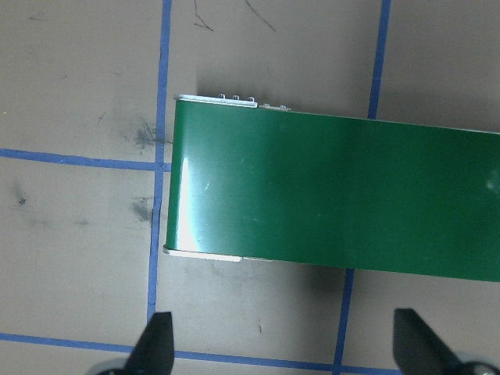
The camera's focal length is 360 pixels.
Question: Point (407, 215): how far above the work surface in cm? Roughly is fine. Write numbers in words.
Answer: Seven centimetres

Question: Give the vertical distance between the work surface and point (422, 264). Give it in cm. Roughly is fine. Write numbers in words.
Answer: Seven centimetres

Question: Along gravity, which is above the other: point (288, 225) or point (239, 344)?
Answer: Point (288, 225)

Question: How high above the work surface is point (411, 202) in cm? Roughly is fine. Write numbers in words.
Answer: Seven centimetres

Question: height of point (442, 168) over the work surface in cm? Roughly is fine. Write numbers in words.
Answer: Seven centimetres

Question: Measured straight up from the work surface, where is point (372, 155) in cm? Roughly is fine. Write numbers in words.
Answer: Seven centimetres

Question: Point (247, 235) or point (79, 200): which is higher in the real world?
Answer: Point (247, 235)

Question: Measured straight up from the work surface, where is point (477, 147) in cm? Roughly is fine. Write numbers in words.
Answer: Seven centimetres

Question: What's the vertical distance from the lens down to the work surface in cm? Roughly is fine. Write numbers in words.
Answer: Forty-three centimetres

